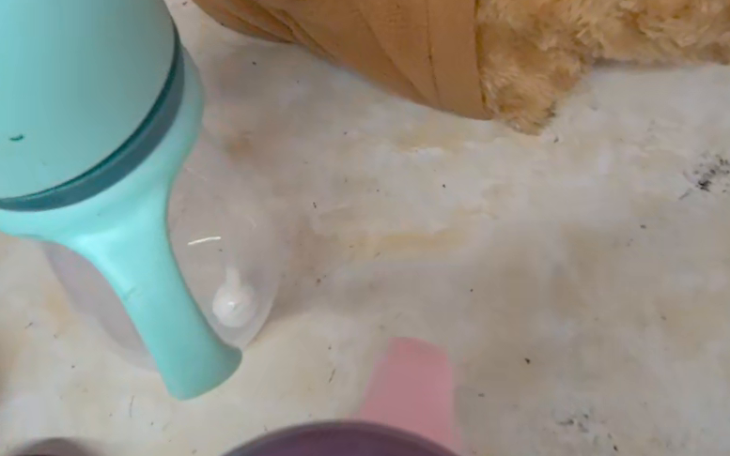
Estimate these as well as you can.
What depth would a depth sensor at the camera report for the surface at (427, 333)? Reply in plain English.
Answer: Roughly 26.2 cm.
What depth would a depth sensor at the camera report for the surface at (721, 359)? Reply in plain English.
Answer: Roughly 25.1 cm.
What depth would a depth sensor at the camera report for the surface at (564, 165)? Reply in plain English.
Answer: Roughly 29.3 cm.
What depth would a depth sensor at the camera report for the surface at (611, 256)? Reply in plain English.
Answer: Roughly 27.2 cm.
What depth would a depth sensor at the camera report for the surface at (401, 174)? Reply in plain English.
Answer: Roughly 29.7 cm.
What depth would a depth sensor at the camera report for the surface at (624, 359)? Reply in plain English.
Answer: Roughly 25.3 cm.
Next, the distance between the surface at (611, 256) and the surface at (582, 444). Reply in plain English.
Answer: About 7.5 cm apart.
